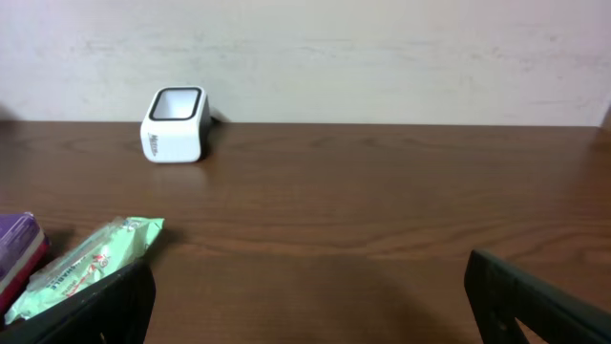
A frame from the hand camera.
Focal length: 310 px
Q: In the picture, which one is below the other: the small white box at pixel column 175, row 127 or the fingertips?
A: the fingertips
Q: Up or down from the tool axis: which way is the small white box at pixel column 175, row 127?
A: down
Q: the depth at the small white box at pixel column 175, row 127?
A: 45.3 centimeters
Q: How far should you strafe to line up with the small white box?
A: left 19.0 centimeters
